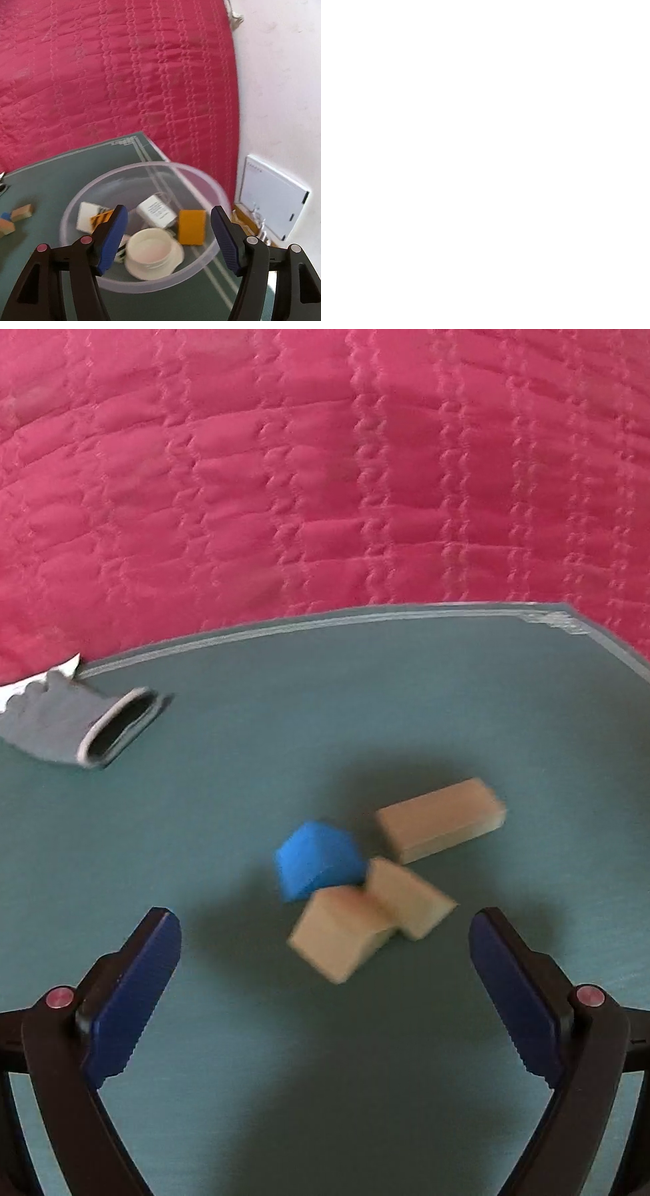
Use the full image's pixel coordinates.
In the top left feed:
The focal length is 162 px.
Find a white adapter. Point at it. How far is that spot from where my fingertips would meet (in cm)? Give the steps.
Where the fingertips would meet: at (169, 209), depth: about 12.9 cm
White adapter: at (156, 209), depth: about 19.5 cm
Forward = object depth - fingertip depth = 19.5 - 12.9 = 6.6 cm
Right of the fingertips: about -1.6 cm
Down from the fingertips: about 1.9 cm
Distance = sqrt(forward^2 + right^2 + down^2) = sqrt(6.6^2 + (-1.6)^2 + 1.9^2) = 7.1 cm
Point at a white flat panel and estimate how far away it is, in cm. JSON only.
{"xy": [272, 194], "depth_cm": 66.8}
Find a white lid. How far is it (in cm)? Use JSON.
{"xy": [153, 253], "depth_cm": 15.0}
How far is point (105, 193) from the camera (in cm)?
26.5
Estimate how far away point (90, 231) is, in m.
0.196
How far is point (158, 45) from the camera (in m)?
0.490
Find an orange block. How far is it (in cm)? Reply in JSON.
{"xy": [192, 225], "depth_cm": 18.2}
